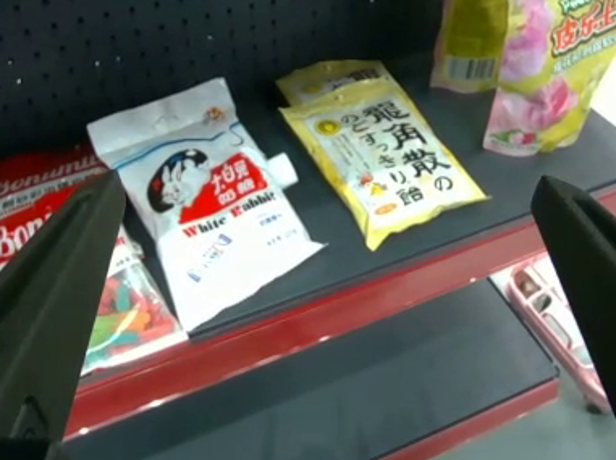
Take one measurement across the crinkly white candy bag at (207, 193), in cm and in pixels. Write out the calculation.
True span ≈ 13.7 cm
Edge pixels: (146, 224), (278, 159)
Span in the image = √((278 - 146)² + (224 - 159)²) = 147 px
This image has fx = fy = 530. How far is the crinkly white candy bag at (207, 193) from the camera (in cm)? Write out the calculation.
Depth = focal length × true span / span in the image = 530 × 13.7 / 147 = 49.4 cm
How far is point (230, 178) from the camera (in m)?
0.466
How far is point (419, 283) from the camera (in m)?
0.475
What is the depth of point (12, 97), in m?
0.510
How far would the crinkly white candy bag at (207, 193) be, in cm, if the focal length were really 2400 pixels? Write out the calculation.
Depth = focal length × true span / span in the image = 2400 × 13.7 / 147 = 223.7 cm
